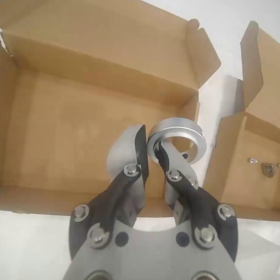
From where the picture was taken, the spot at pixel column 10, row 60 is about 0.221 m away.
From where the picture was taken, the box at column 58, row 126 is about 0.268 m away.
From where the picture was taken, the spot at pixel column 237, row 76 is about 0.342 m away.
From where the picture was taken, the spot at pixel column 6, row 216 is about 0.259 m away.
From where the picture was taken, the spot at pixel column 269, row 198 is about 0.374 m away.
